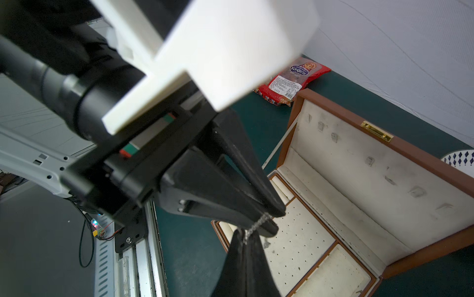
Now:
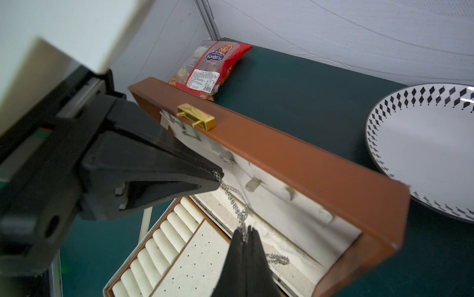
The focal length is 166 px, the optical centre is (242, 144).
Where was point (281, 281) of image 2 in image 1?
[359, 255]
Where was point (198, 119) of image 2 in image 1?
[383, 134]
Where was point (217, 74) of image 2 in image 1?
[299, 86]
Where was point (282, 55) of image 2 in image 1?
[355, 85]
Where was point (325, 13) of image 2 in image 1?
[413, 66]
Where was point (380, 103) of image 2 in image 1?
[448, 154]
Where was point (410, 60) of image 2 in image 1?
out of view
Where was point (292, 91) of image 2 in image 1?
hidden
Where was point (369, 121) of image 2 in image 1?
hidden
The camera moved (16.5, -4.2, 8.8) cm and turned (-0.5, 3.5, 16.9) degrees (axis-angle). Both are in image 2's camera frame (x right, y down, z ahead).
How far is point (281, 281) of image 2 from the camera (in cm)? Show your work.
In image 1: (359, 255)
Lens distortion: small, but non-square pixels can throw off triangulation
Depth by eye ≈ 18.9 cm
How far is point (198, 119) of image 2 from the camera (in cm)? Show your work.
In image 1: (383, 134)
Lens distortion: small
Without the rotation = (383, 134) rotated by (0.5, -3.5, -16.9) degrees = (358, 96)
Shift in x = 358 - 198 = 160 px
Pixels from centre = 358 - 242 = 116 px
Depth = (focal length × move right - pixels from centre × move ahead) / shift = (166 × 16.5 - 116 × 8.8) / 160 = (2739 - 1020.8) / 160 = 1718.2 / 160 = 10.7 cm
